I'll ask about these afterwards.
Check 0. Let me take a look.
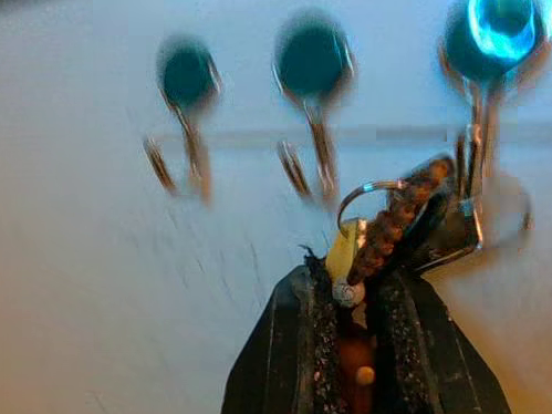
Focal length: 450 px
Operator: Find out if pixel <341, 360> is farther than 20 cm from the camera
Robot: no
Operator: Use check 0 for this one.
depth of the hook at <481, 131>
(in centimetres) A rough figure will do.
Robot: 9 cm
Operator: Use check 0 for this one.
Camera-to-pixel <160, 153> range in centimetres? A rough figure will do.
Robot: 15 cm
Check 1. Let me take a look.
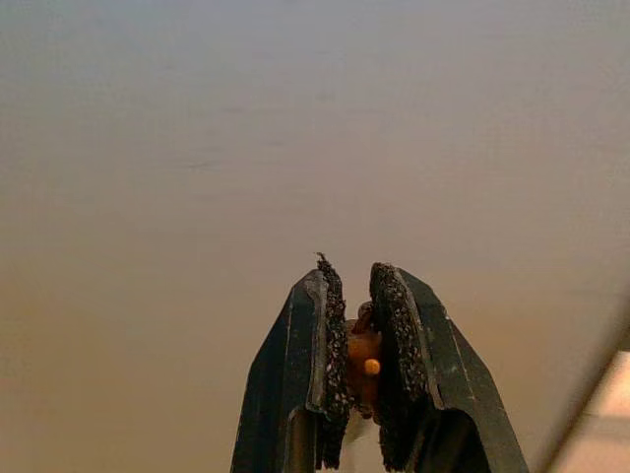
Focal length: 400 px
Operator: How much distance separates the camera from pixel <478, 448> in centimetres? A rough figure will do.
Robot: 6 cm
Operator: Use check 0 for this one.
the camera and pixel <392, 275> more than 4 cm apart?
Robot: yes
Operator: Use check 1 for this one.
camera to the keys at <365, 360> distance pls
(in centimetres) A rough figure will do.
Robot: 9 cm
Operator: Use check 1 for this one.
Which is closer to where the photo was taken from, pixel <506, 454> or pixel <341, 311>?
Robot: pixel <506, 454>
